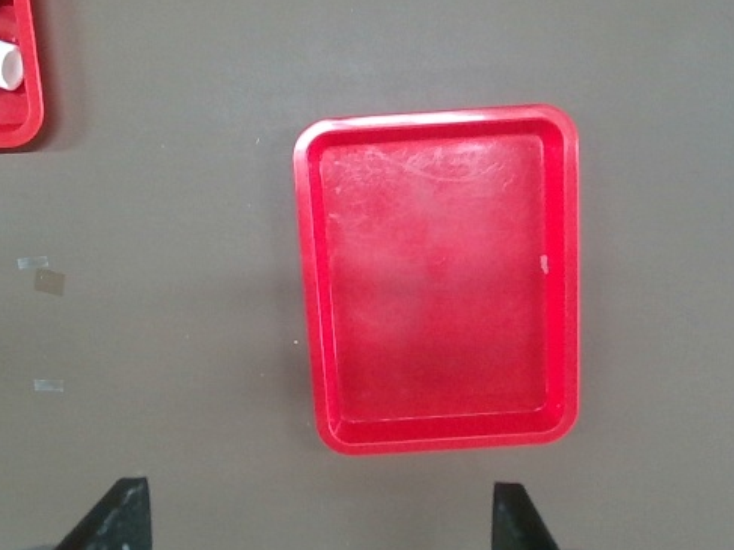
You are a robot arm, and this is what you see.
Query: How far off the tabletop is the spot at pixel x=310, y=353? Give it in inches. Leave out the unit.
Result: 1
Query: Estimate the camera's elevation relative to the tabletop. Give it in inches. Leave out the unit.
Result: 23
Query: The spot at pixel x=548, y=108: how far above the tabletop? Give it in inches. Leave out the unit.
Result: 1
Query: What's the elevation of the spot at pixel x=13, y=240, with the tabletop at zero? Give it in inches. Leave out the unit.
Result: 0
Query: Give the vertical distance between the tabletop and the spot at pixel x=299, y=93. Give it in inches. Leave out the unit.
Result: 0
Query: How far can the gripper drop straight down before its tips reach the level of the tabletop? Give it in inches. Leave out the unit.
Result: 17
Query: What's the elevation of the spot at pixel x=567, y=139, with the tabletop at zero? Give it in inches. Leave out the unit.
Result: 1
